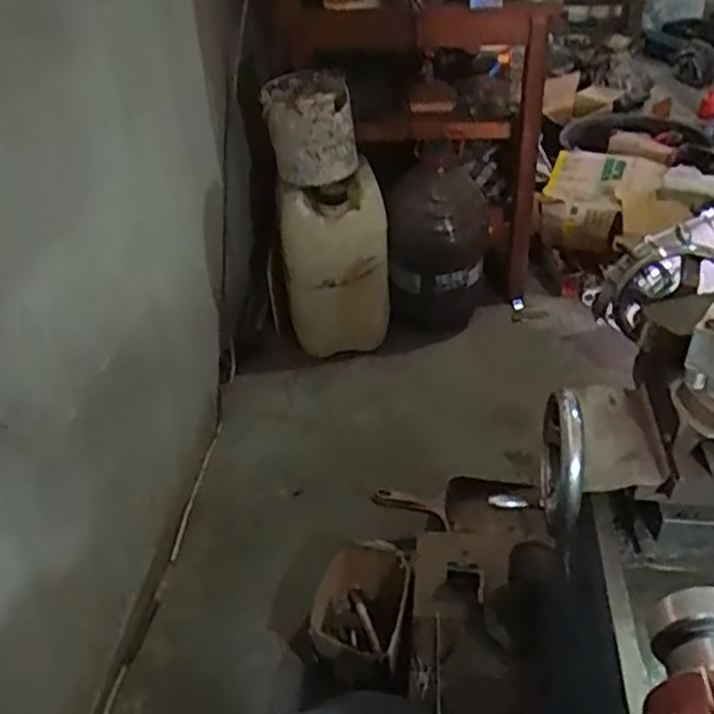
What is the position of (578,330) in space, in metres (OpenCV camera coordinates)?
(0.593, -0.071, 1.989)

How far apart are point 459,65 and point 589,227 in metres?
0.570

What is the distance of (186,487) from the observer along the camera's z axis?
58.92 inches

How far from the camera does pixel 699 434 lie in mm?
638

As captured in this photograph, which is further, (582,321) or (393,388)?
(582,321)

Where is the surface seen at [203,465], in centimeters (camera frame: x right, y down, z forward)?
(-33.6, 23.8, 162.1)

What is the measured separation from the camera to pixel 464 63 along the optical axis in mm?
2019

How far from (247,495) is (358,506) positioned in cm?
25.6

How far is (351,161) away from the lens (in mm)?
1686

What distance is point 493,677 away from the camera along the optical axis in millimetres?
1015

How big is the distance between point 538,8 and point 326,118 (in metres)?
0.530

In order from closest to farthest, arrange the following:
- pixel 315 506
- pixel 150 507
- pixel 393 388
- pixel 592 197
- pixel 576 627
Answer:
pixel 576 627, pixel 150 507, pixel 315 506, pixel 393 388, pixel 592 197

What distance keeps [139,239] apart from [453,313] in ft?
3.299

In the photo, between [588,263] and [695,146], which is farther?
[695,146]

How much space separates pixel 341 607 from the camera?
4.138ft

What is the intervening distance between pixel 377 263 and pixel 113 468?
2.671 ft

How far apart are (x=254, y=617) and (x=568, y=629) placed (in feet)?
1.880

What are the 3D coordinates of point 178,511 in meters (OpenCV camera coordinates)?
(-0.348, 0.302, 1.449)

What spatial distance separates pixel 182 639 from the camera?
1284 mm

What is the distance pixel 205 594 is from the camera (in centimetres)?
135.6

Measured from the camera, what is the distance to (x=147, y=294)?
4.601 feet

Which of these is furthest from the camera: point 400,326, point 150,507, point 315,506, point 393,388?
point 400,326

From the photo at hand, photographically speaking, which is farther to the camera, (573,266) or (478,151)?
(573,266)
